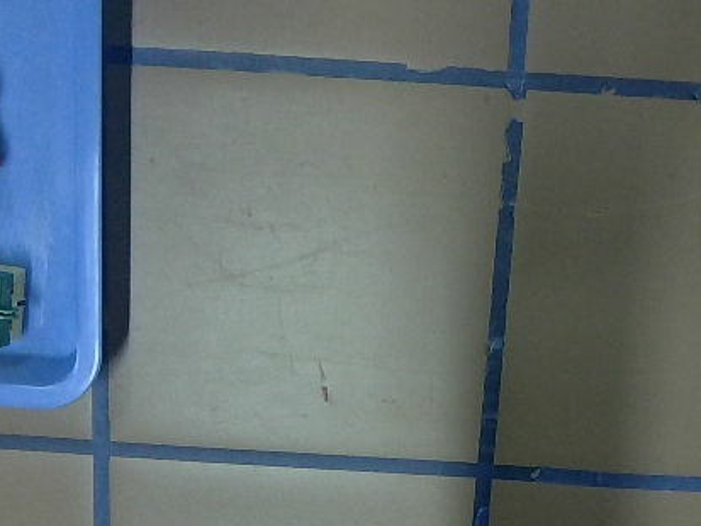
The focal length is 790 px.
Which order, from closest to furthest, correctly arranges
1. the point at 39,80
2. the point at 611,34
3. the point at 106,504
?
the point at 611,34
the point at 39,80
the point at 106,504

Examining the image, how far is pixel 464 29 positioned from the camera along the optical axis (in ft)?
1.456

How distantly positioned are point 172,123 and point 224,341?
0.434ft

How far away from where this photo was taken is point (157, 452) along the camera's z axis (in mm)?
502

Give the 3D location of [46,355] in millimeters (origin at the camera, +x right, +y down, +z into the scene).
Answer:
(-183, 56, 493)

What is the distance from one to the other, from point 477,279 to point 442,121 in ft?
0.311

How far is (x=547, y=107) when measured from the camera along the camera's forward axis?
44.6 centimetres

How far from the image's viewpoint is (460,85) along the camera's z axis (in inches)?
17.67

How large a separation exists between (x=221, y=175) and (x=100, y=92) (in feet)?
0.255

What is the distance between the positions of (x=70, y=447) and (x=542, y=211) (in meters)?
0.327

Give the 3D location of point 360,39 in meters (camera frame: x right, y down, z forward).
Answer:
(0.006, -0.126, 0.450)

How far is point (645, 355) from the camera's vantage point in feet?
1.518

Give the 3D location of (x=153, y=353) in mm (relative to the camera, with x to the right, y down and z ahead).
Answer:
(-120, 56, 491)

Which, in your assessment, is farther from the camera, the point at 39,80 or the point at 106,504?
the point at 106,504

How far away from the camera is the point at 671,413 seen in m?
0.467

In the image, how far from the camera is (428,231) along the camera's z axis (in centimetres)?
46.4

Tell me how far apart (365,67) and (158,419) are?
24.9 centimetres

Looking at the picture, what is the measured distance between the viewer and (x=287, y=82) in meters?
0.458

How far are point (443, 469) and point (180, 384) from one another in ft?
0.563

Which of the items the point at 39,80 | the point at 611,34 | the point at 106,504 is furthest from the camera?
the point at 106,504

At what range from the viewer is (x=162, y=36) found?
461 millimetres

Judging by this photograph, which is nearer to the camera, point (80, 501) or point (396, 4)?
point (396, 4)
